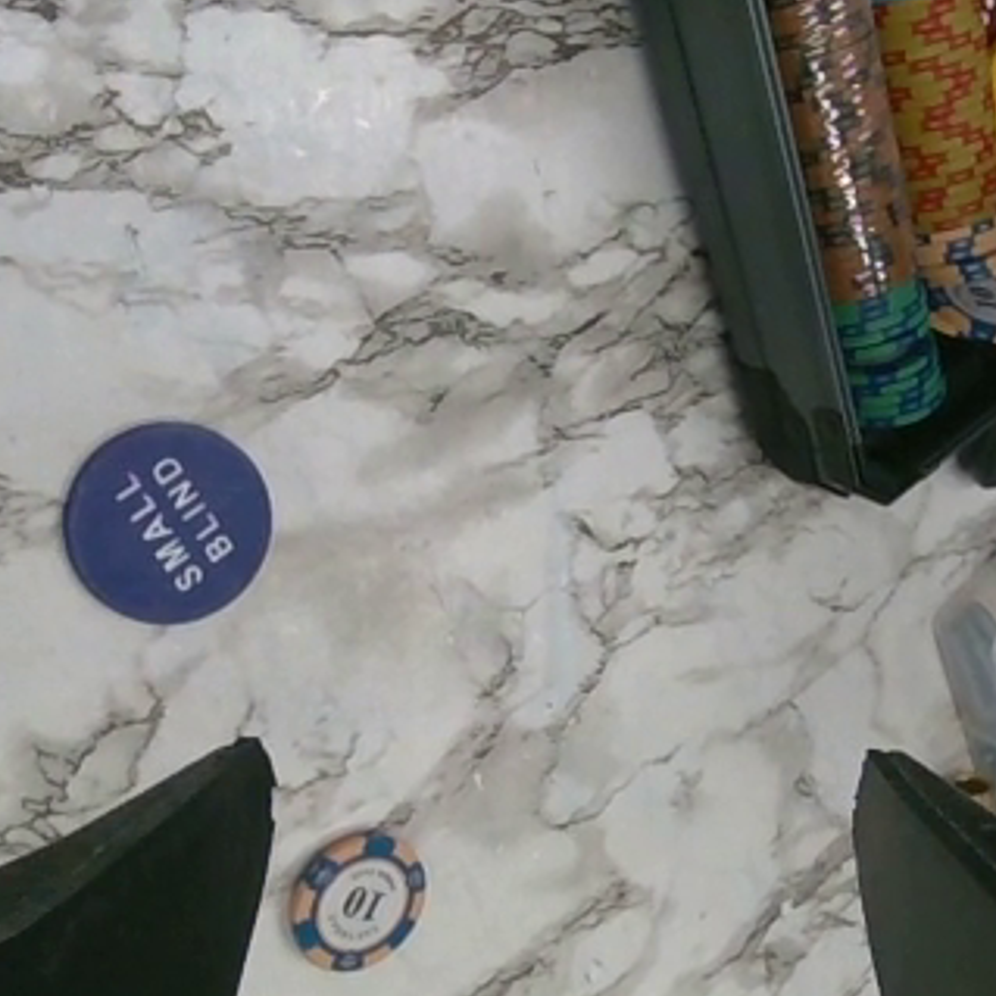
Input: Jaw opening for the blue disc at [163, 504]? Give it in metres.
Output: 0.047 meters
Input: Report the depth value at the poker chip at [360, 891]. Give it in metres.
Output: 0.340 meters
